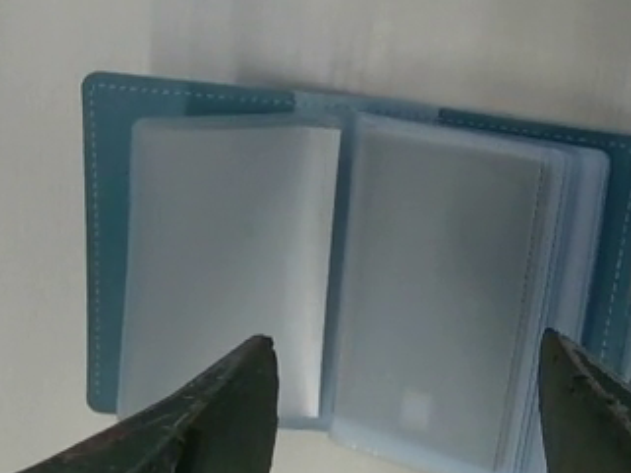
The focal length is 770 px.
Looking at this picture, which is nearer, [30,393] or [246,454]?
[246,454]

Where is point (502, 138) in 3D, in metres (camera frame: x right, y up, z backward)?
(0.047, 0.025, -0.188)

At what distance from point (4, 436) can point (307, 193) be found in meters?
0.20

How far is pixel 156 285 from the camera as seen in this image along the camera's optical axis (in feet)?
0.75

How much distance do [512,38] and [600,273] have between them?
0.06m

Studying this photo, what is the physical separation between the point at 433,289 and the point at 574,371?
0.09 m

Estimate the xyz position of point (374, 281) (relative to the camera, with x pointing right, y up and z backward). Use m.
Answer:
(0.017, -0.012, -0.212)

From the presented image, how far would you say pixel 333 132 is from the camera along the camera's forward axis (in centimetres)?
21.6

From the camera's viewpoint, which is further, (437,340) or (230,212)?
(230,212)

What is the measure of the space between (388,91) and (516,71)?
0.123 feet

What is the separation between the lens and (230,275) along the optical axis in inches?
9.13

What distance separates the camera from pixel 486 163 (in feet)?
0.62

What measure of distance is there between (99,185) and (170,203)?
0.082 feet

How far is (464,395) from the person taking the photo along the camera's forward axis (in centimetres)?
20.3

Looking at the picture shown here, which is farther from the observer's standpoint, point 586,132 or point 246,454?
point 586,132

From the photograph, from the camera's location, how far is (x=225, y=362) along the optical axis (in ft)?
0.42

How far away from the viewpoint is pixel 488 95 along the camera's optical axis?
0.20 m

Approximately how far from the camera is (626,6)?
0.18 meters

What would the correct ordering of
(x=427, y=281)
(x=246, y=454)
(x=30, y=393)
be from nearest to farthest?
(x=246, y=454) < (x=427, y=281) < (x=30, y=393)

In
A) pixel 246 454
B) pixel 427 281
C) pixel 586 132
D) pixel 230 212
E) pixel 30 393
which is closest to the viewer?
pixel 246 454

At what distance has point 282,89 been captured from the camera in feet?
0.77

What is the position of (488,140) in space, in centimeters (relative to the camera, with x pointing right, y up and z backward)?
(4.3, 2.4, -18.9)
